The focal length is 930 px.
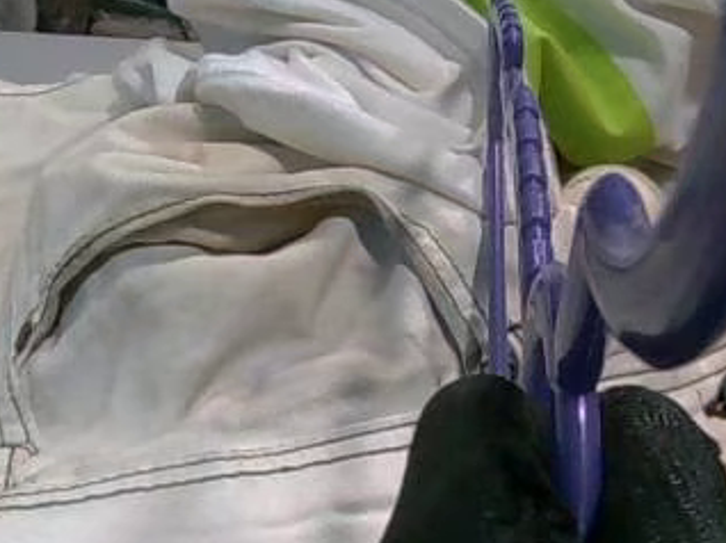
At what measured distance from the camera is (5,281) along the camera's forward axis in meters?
0.30

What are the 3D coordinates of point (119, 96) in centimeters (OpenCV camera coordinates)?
(-10.9, -7.9, 44.6)

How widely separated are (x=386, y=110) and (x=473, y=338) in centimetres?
7.5

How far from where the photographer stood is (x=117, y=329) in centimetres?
22.9

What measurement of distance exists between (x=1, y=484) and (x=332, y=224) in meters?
0.10

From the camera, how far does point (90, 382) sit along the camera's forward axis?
231 millimetres

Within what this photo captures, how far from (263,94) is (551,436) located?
204mm

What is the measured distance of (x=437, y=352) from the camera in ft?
0.74

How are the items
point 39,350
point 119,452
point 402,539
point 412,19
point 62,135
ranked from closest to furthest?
point 402,539, point 119,452, point 39,350, point 412,19, point 62,135

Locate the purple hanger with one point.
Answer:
[535, 249]

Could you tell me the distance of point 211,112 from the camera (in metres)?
0.29

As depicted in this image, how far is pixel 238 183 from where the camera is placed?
0.791 ft

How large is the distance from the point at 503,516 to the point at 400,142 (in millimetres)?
190

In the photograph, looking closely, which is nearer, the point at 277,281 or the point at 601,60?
the point at 277,281

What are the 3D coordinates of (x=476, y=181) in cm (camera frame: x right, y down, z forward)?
(3.0, -2.3, 24.2)

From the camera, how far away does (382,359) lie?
0.22 metres

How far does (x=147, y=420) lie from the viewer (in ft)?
0.71

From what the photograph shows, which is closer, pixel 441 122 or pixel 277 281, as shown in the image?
pixel 277 281
